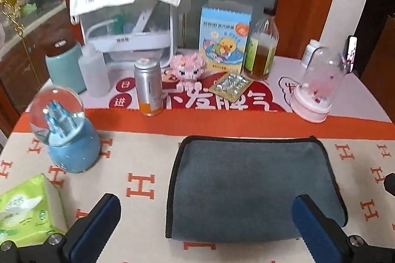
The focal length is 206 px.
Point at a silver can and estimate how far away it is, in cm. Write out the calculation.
Position in the image: (148, 87)
Edges: (136, 88), (162, 85)
Size in pixels = √((162 - 136)² + (88 - 85)²) = 26 px
Actual size ≈ 5.1 cm
Depth = focal length · actual size / size in pixels = 206 · 5.1 / 26 = 40.4 cm
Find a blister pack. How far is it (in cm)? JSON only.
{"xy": [232, 85], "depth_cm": 49.9}
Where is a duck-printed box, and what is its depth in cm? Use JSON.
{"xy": [225, 42], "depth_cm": 48.2}
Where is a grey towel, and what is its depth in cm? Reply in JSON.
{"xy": [253, 189], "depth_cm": 31.5}
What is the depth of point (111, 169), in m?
0.33
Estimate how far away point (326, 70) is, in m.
0.36
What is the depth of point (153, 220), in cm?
28.4
